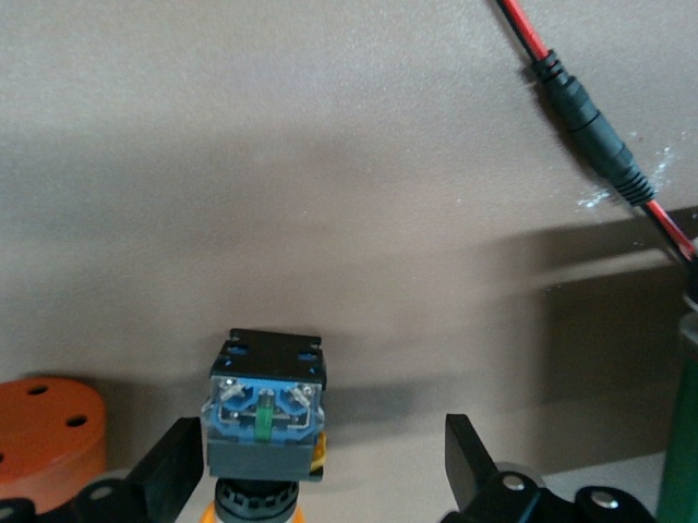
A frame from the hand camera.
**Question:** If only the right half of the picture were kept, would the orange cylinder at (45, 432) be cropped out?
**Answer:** yes

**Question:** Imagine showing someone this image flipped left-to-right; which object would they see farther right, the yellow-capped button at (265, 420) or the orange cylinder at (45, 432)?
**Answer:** the orange cylinder

